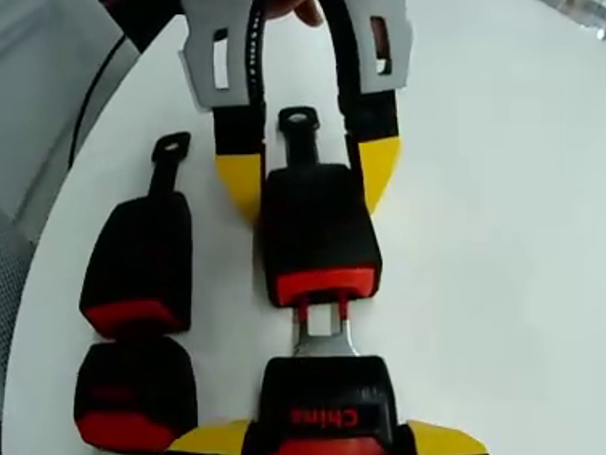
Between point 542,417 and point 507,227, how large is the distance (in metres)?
0.116

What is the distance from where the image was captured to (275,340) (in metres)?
0.150

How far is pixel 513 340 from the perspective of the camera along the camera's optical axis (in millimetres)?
143

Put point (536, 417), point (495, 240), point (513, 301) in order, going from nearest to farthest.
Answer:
point (536, 417) → point (513, 301) → point (495, 240)

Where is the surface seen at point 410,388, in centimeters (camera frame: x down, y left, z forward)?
(7.0, -4.7, 13.3)

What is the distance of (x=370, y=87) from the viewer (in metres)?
0.146

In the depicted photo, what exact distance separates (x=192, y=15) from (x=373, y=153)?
107mm

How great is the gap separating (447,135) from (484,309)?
14.3cm

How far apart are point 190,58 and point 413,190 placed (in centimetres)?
14.8

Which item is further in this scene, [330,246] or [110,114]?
[110,114]

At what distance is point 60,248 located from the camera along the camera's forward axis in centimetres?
18.8

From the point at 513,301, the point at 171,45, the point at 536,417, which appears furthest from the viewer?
the point at 171,45

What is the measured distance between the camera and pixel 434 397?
0.130 m

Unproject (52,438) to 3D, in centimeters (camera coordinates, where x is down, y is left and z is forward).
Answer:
(10.4, 13.2, 11.5)

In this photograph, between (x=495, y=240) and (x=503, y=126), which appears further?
(x=503, y=126)

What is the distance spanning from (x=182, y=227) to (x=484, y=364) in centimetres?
16.3

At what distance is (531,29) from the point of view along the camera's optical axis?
491 millimetres

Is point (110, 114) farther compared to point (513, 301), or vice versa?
point (110, 114)

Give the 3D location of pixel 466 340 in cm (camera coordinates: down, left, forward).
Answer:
(5.3, -7.9, 14.5)

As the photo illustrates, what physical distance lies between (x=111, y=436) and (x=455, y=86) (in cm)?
37.0

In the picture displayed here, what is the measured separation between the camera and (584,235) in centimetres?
18.1

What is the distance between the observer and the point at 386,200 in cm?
20.0

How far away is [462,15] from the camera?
0.473m
